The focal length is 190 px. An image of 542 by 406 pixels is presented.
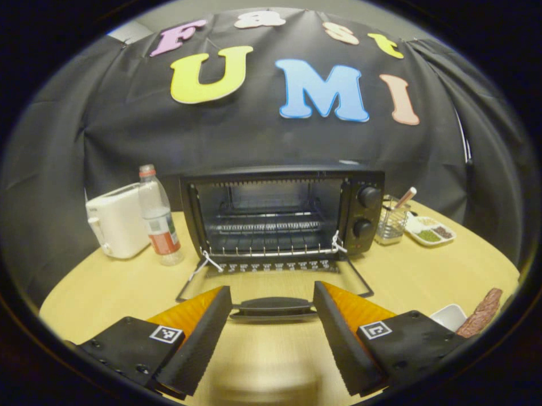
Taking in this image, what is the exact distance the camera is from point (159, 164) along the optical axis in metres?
0.60

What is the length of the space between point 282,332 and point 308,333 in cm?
3.6

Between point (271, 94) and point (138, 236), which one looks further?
point (271, 94)

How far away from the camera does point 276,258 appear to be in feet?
1.14

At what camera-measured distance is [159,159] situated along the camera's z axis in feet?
1.95

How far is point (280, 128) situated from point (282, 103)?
11.4cm

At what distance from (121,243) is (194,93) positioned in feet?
2.04

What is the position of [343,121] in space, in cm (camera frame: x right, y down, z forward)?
(27.9, -35.8, 59.4)

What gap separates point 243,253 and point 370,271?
263 millimetres

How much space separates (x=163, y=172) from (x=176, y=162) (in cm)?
7.3

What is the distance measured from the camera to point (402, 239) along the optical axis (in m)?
0.40

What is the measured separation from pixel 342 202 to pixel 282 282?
0.20 meters

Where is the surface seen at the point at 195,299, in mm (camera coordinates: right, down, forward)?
(-56, 82, 110)

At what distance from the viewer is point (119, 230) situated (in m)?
0.32

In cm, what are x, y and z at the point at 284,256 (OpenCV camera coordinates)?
(2.7, 11.9, 34.3)

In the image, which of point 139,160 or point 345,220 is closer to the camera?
point 345,220

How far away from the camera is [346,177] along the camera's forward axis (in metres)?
0.29

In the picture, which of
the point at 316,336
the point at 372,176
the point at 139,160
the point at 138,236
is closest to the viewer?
the point at 316,336

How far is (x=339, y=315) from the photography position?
0.279 ft

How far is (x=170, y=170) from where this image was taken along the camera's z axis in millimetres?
613

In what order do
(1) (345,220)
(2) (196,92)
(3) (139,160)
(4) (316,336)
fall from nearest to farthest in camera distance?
1. (4) (316,336)
2. (1) (345,220)
3. (2) (196,92)
4. (3) (139,160)

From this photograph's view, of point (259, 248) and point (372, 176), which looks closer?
point (372, 176)

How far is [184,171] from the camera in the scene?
2.030ft
